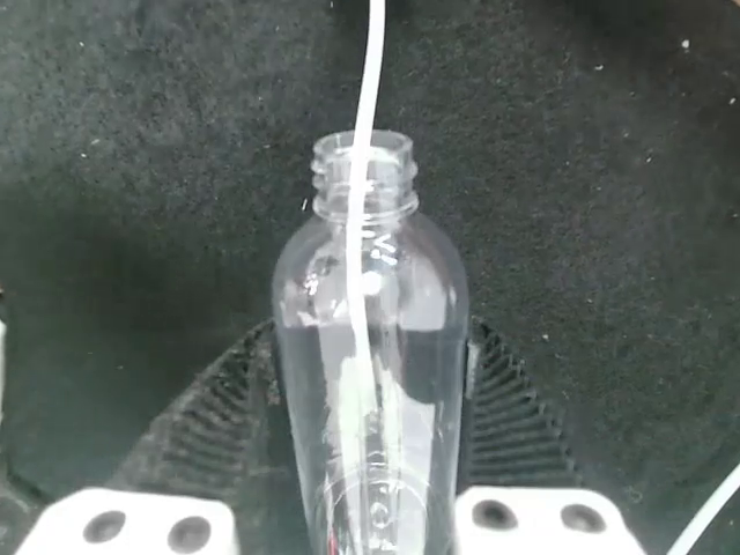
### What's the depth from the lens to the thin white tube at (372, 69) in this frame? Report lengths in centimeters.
14.4

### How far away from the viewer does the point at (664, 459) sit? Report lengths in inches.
6.4

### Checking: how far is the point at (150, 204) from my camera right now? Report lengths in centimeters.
15.6

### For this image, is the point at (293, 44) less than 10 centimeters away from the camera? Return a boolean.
False

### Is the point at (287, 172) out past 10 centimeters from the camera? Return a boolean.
True

